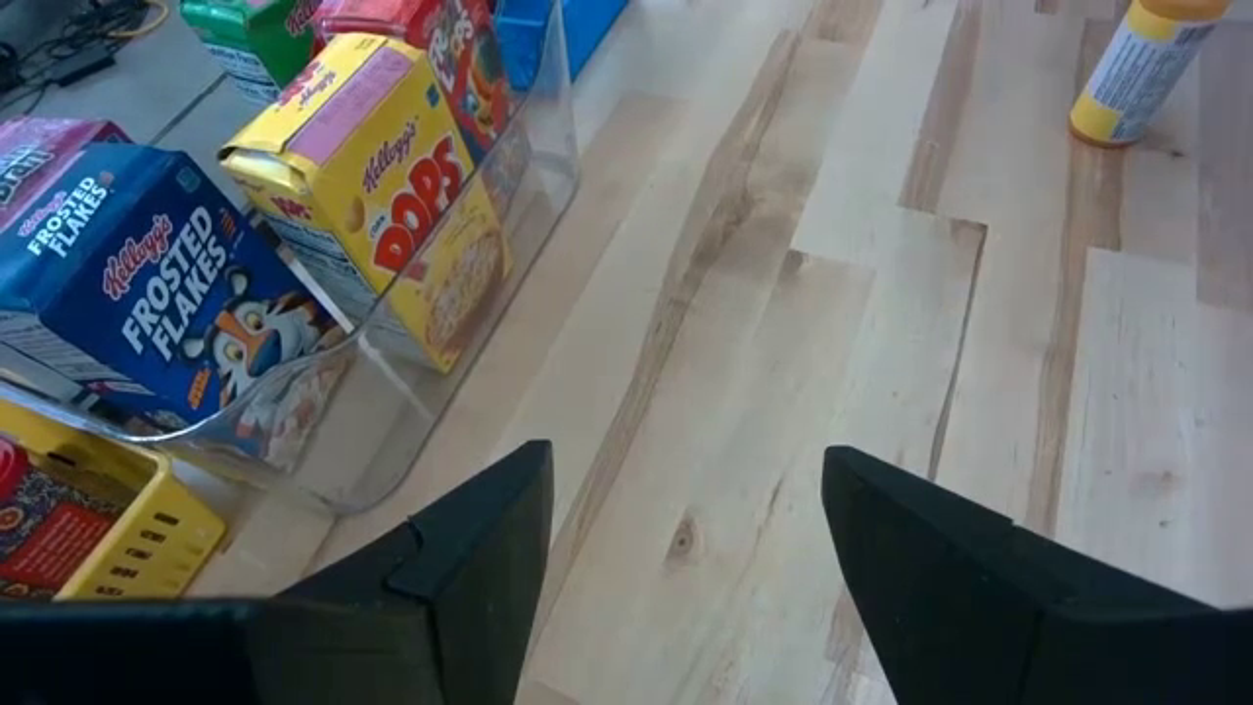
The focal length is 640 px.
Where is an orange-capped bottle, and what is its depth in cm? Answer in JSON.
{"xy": [1140, 65], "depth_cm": 28.9}
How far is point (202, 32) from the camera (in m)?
0.273
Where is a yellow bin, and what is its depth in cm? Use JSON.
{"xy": [165, 539], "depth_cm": 24.2}
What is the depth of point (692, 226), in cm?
33.3
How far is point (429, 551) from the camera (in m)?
0.068
